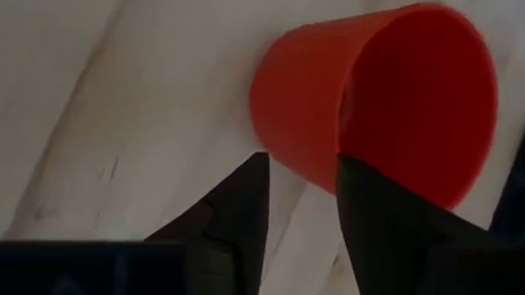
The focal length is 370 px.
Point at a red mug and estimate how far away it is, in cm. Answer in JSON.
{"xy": [372, 91], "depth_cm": 21.0}
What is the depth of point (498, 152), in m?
0.313
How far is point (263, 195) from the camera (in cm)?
8.4
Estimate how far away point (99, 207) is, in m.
0.181
